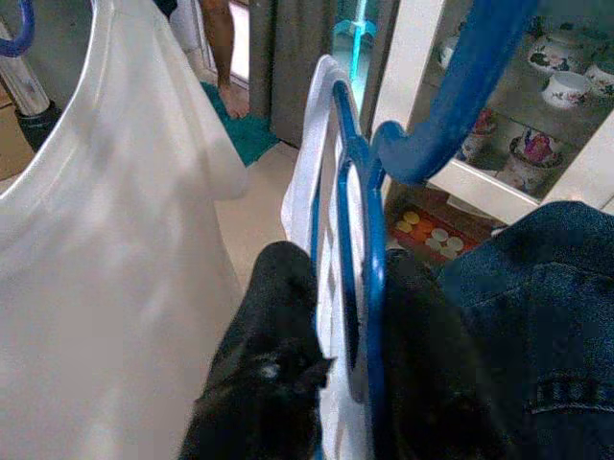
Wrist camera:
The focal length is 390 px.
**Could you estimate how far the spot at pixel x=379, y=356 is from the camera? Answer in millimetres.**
69

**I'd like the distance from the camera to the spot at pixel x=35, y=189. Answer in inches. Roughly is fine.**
9

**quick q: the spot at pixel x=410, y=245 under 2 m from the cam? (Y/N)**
Y

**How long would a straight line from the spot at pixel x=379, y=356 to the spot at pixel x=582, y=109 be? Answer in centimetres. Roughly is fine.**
67

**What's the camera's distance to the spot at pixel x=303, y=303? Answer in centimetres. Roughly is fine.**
7

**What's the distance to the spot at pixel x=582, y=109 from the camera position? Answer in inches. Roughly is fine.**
23

